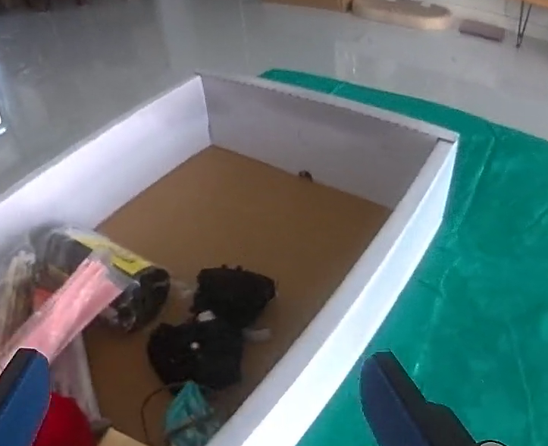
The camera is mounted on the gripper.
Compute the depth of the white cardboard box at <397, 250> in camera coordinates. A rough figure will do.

Roughly 30 cm from the viewpoint.

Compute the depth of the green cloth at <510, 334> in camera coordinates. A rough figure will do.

Roughly 34 cm from the viewpoint.

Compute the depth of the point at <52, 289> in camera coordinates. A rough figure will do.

Roughly 35 cm from the viewpoint.

